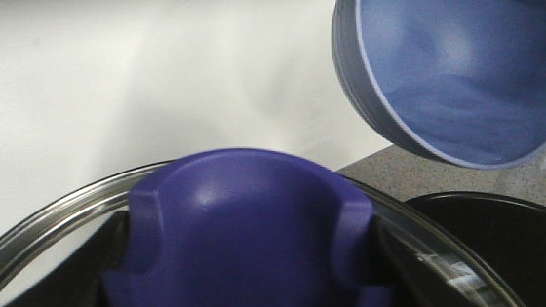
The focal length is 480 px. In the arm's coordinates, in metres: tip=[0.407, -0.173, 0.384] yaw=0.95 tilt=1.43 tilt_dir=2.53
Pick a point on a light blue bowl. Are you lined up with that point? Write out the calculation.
Light blue bowl: pixel (446, 56)
Going straight down, the gripper lands at: (244, 248)
Gap right in the picture ~ 0.122 m
Gap up in the picture ~ 0.188 m
Picture right, in the arm's axes = (cos(yaw), sin(yaw)) = (cos(0.95), sin(0.95)) = (0.582, 0.813)
Picture up, in the arm's axes = (-sin(yaw), cos(yaw)) = (-0.813, 0.582)
Move = gap right * picture right + gap up * picture up = 0.122 * (0.582, 0.813) + 0.188 * (-0.813, 0.582) = (-0.082, 0.209) m
New position = tip + move = (0.407, -0.173) + (-0.082, 0.209) = (0.325, 0.036) m
Length of the move = sqrt((-0.082)**2 + 0.209**2) = 0.225 m
Lined up (within 0.02 m)? 0.225 >= 0.02, so no
